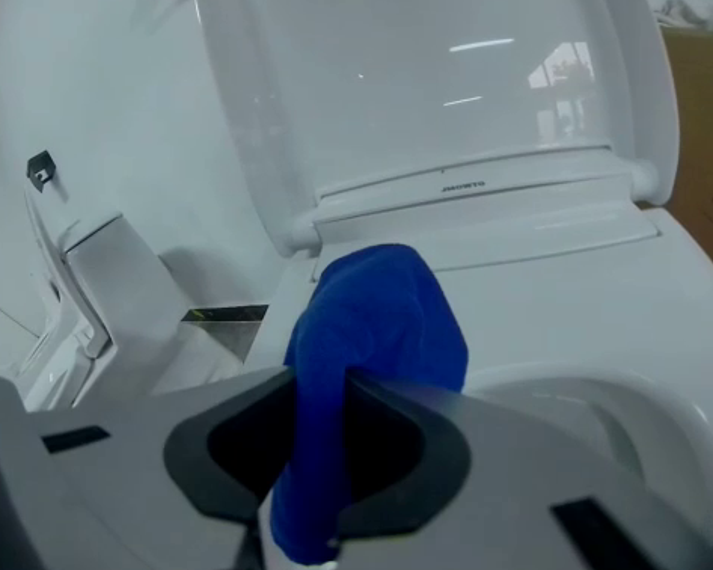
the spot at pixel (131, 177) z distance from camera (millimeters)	432
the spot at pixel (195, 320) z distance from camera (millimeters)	965
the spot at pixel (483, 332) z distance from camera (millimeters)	132
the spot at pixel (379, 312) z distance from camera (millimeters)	107
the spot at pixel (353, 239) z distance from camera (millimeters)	206
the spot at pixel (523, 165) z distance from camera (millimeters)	160
